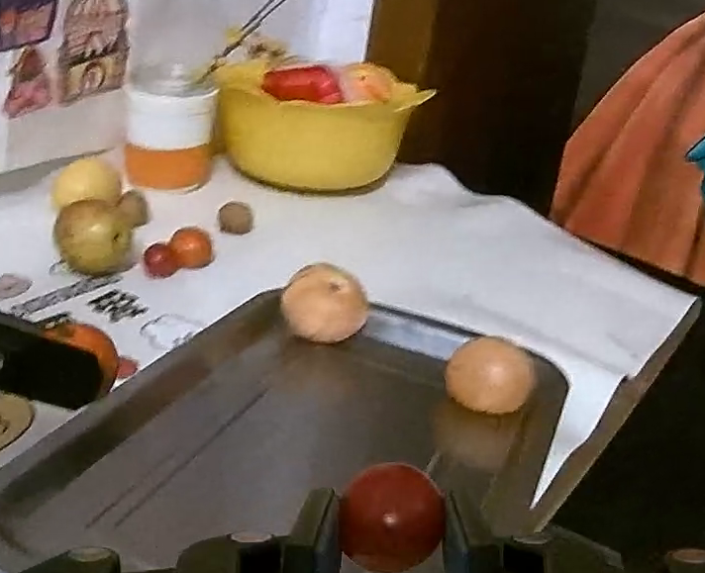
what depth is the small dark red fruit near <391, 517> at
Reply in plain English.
126 millimeters.
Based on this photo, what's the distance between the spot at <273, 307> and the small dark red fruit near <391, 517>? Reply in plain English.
Somewhere around 359 millimeters.
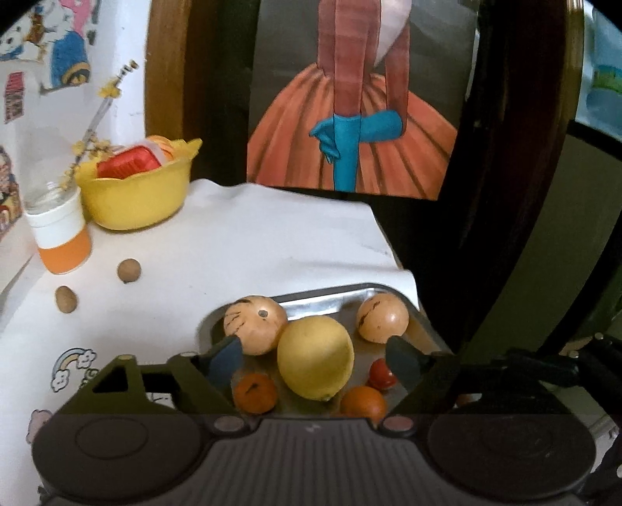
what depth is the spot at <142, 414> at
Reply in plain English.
57 millimeters.
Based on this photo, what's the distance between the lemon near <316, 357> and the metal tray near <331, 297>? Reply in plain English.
Somewhere around 111 millimeters.
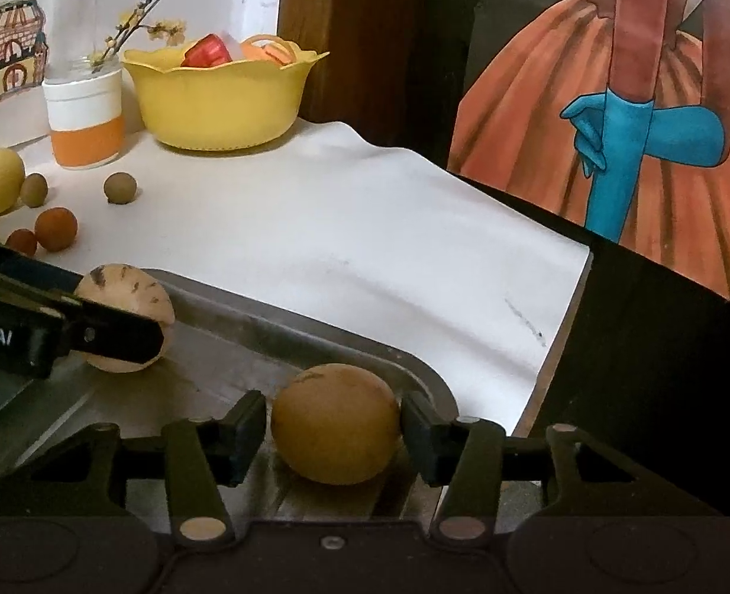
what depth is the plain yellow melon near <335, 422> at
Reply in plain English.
129 millimeters.
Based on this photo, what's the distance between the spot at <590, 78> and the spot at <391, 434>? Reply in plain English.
Somewhere around 606 millimeters.
